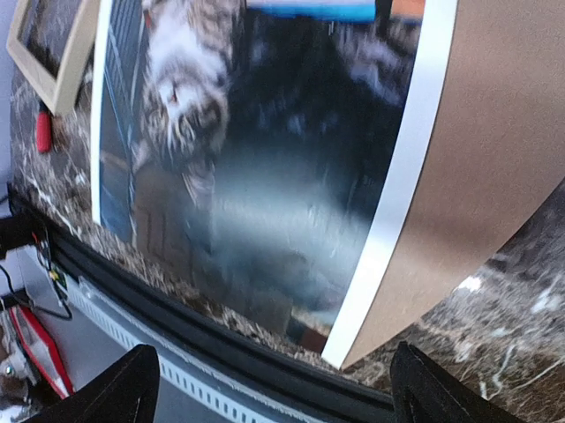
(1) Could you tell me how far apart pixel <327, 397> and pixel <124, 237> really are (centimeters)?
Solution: about 24 centimeters
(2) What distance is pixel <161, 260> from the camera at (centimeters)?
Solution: about 26 centimeters
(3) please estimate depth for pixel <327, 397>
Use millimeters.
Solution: about 202 millimeters
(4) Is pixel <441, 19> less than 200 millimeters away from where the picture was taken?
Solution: yes
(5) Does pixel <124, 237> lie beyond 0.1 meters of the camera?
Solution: yes
